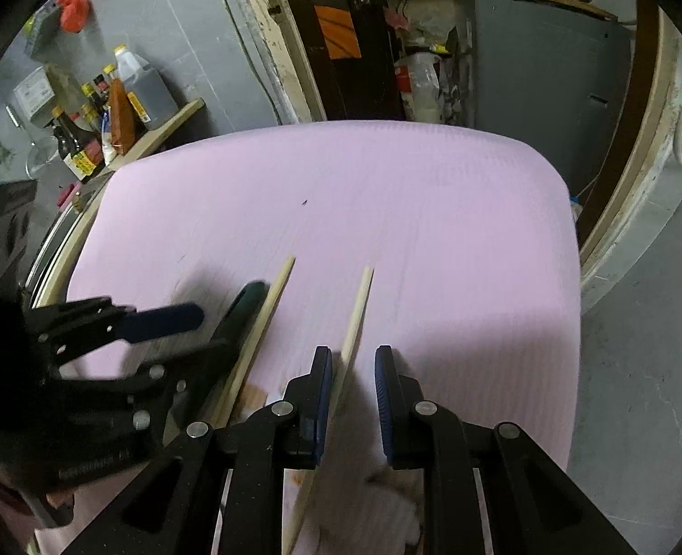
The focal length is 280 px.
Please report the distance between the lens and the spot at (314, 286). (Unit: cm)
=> 14.8 centimeters
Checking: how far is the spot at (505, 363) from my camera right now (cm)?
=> 10.1 centimeters
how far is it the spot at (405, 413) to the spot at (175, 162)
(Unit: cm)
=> 29.6 centimeters
